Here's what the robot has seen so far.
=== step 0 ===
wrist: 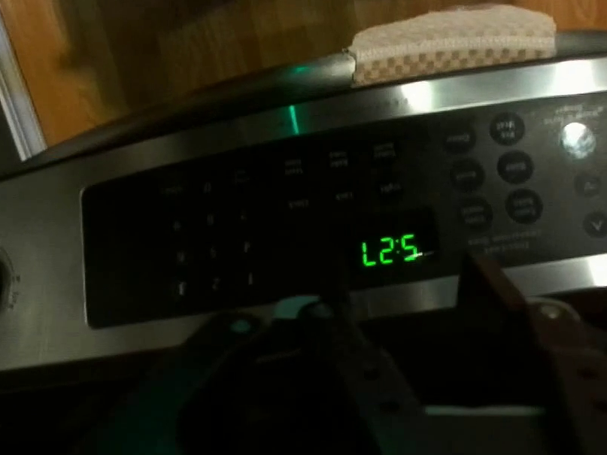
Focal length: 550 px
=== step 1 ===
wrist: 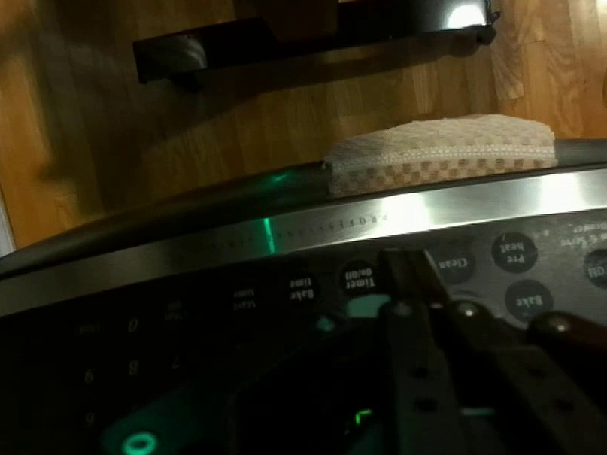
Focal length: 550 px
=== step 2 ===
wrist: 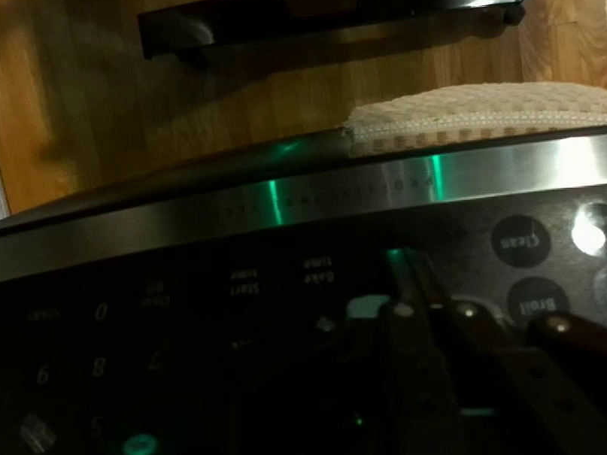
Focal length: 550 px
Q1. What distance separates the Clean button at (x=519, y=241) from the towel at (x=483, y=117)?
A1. It's about 16.4cm.

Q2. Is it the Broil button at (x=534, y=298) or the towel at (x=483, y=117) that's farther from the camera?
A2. Looks like the towel.

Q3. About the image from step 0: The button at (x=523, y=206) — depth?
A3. Around 29.1cm.

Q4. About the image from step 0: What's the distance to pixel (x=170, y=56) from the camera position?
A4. It's about 116.4cm away.

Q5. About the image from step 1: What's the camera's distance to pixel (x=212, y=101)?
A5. Somewhere near 111.2cm.

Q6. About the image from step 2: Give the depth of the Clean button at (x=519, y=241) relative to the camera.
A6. About 18.0cm from the camera.

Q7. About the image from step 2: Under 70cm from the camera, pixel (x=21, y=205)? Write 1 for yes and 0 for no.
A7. 0

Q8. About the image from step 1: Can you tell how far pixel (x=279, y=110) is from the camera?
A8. Roughly 110.5cm from the viewpoint.

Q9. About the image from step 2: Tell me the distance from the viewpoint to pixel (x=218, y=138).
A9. The depth is 107.2cm.

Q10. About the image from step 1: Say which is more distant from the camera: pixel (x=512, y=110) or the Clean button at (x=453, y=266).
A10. Pixel (x=512, y=110) is deeper.

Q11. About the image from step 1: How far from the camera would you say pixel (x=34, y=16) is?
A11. That's 111.3cm.

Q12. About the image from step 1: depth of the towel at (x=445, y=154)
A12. Roughly 38.3cm from the viewpoint.

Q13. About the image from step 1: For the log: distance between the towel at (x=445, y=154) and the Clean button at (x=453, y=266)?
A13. 16.4cm or so.

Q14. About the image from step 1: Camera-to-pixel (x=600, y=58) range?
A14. It's about 105.3cm away.

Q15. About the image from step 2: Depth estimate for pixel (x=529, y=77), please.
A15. 100.7cm.

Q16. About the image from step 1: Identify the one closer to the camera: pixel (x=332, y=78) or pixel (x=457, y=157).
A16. Should be pixel (x=457, y=157).

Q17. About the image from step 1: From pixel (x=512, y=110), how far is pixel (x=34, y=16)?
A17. Straight line: 96.7cm.

